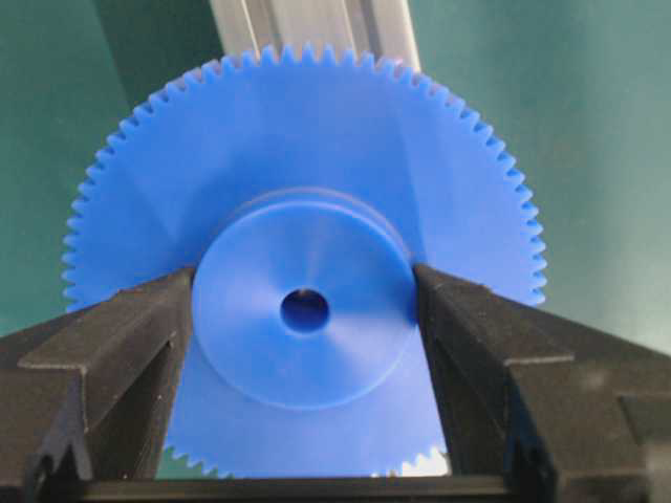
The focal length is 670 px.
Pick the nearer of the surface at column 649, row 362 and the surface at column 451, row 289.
The surface at column 649, row 362.
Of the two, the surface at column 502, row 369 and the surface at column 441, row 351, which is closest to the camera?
The surface at column 502, row 369.
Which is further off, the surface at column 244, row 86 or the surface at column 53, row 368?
The surface at column 244, row 86.
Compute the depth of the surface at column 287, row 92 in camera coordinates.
15.0cm.
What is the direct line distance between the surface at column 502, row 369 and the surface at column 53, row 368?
6.4cm.
